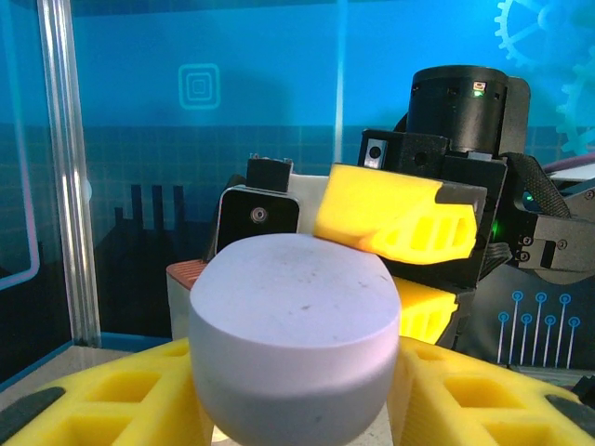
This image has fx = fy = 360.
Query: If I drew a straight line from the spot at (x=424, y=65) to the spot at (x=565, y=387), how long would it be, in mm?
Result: Roughly 548 mm
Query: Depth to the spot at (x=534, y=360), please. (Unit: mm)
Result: Roughly 612 mm
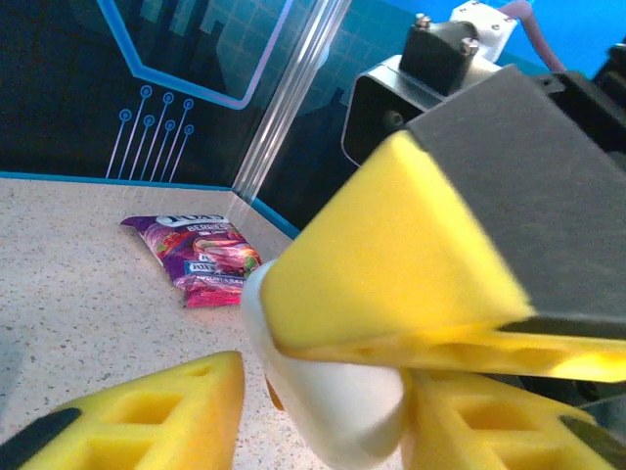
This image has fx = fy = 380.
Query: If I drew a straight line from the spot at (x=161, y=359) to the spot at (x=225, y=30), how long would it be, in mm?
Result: Roughly 472 mm
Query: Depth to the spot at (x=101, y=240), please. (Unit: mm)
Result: Roughly 397 mm
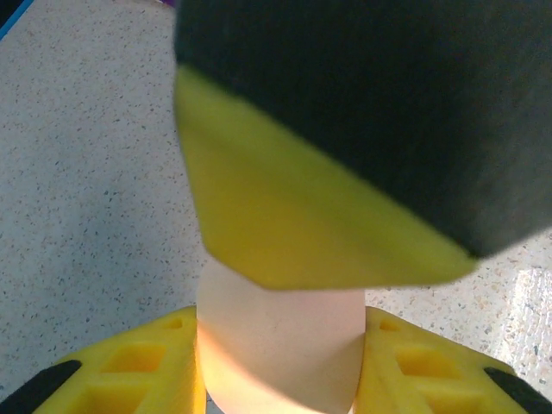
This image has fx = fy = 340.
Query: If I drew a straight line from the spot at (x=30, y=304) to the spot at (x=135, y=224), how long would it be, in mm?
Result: Roughly 108 mm
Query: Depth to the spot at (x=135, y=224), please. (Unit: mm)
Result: Roughly 289 mm
